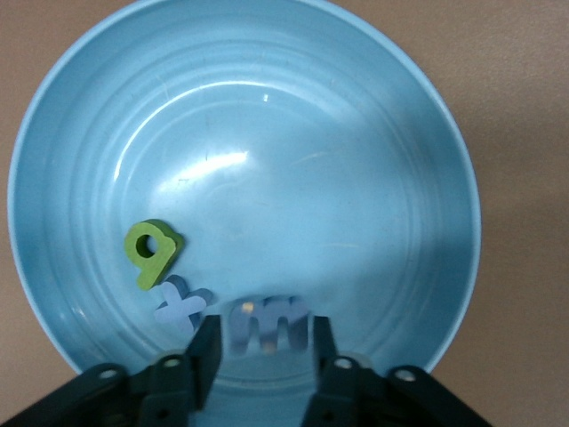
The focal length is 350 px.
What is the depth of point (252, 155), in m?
0.157
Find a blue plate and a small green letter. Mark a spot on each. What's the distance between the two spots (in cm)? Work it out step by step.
Blue plate: pixel (271, 128), depth ≈ 15.4 cm
Small green letter: pixel (153, 262), depth ≈ 16.3 cm
Gap in the image plane ≈ 8.3 cm
Depth gap = 16.3 - 15.4 = 0.9 cm
Distance = sqrt(gap in the image plane^2 + depth gap^2) = sqrt(8.3^2 + 0.9^2) = 8.3 cm
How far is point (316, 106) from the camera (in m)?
0.148
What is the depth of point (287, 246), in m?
0.163
